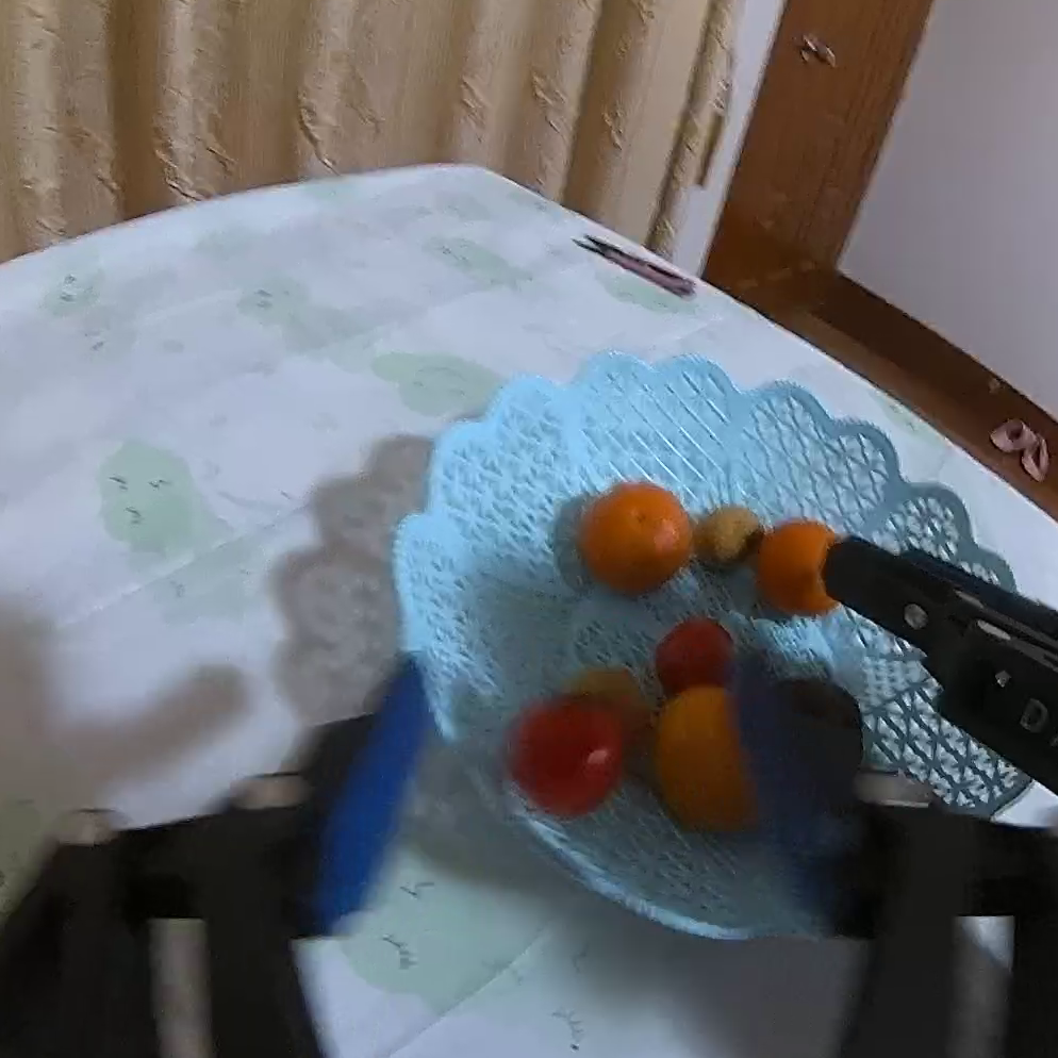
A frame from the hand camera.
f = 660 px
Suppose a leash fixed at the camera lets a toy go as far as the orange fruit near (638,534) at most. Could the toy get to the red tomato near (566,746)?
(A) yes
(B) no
A
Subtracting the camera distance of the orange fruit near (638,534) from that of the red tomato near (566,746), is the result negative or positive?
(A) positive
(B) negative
B
